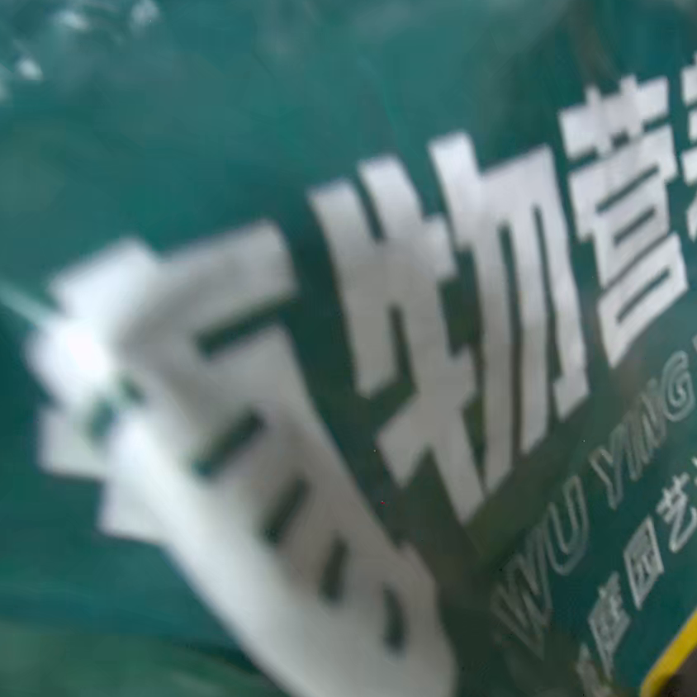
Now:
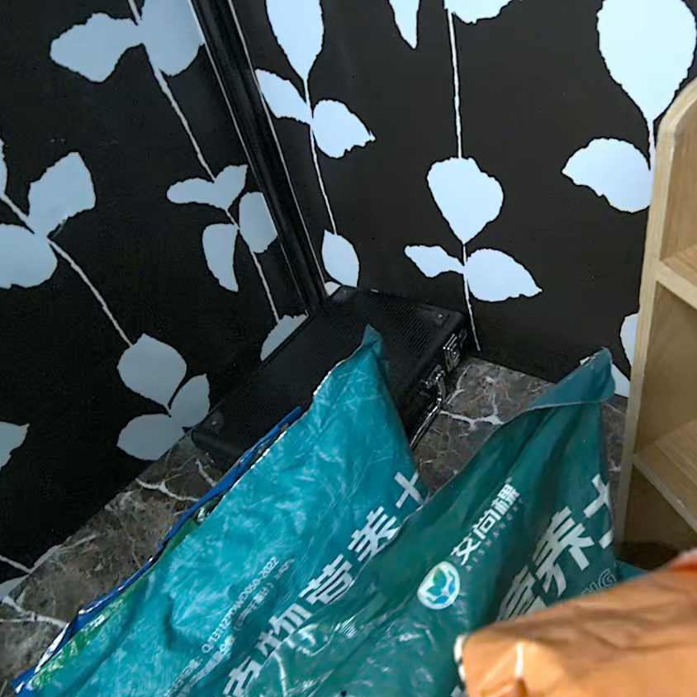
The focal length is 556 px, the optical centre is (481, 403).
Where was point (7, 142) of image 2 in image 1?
out of view
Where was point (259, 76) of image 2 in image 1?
out of view
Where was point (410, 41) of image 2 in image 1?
out of view
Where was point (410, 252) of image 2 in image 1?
hidden
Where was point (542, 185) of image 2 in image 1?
out of view
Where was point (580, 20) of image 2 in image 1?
out of view
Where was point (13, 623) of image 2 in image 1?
out of view
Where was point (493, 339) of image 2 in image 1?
hidden
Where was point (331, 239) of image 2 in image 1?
hidden
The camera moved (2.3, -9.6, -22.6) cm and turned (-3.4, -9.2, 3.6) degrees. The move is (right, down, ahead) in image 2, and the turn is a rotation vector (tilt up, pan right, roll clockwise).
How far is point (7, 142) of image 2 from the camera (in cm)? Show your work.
Same point in image 1: out of view, so can't triangulate
Depth ≈ 51.9 cm
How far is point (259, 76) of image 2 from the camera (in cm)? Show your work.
Same point in image 1: out of view, so can't triangulate
Depth ≈ 68.2 cm
